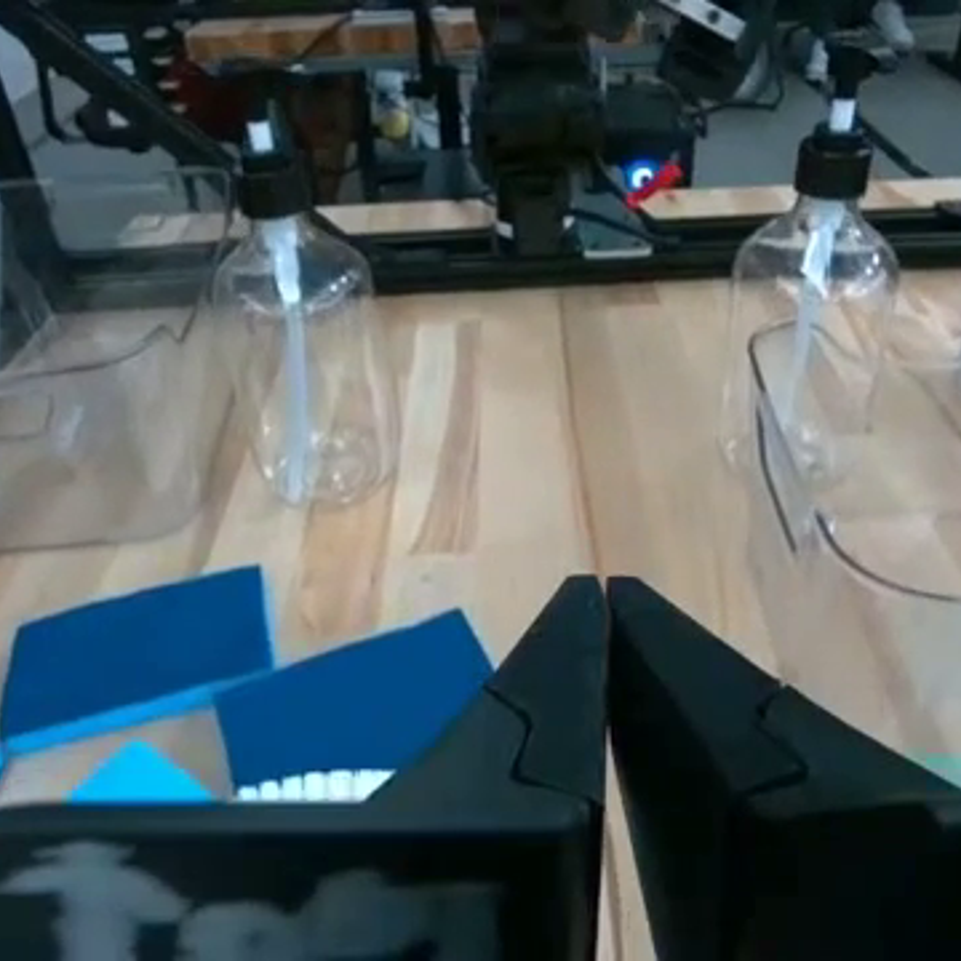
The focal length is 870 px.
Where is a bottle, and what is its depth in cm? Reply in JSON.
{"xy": [313, 375], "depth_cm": 41.0}
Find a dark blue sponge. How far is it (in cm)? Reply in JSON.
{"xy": [124, 663], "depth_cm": 35.5}
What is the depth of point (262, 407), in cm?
41.9
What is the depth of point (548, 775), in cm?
6.1
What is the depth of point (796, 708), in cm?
7.1
